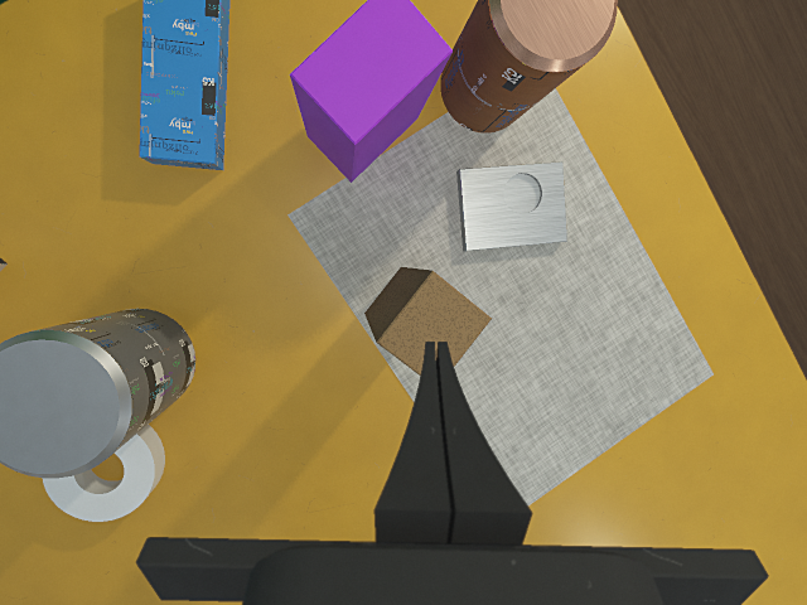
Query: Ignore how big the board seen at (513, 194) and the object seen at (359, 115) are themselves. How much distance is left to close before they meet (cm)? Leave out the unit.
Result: 4.7
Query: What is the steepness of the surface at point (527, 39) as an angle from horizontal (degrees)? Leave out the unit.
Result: 1
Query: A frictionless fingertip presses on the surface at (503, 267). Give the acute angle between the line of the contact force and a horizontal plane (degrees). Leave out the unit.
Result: 90
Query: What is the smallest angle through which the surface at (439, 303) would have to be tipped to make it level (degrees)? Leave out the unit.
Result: 0
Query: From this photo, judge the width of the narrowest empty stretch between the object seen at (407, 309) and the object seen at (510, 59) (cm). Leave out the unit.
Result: 11.2
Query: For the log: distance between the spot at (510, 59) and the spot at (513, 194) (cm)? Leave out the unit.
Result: 12.6
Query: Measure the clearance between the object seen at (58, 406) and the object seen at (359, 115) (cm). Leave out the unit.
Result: 15.7
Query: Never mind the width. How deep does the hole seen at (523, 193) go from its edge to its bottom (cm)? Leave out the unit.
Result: 0.4
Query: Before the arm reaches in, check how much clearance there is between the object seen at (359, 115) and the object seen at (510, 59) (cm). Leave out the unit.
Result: 2.2
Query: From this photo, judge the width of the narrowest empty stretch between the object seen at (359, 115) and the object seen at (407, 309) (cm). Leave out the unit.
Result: 7.1
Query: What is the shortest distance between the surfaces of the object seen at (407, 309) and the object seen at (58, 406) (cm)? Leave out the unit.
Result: 12.3
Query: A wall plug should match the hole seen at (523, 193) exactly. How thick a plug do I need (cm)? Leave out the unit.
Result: 3.0
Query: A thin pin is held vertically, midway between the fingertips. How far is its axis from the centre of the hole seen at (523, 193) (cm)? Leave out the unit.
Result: 13.1
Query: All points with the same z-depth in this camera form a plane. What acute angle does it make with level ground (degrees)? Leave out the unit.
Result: 9
